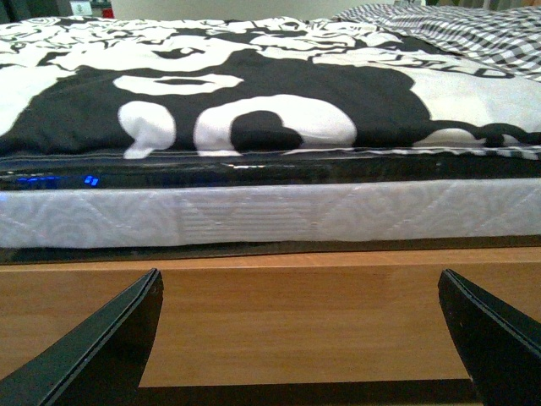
> I want to know how far the spot at pixel (297, 222) is from the camera. Report lengths in millimeters.
roughly 265 mm
> From the camera, how far is the spot at pixel (211, 269) in millimeters?
roughly 254 mm
> Range to the spot at pixel (23, 112) in millimeters?
roughly 264 mm
> Next, the distance between the spot at pixel (23, 112) and the spot at pixel (211, 269). Report lengths in millimeters.
roughly 195 mm
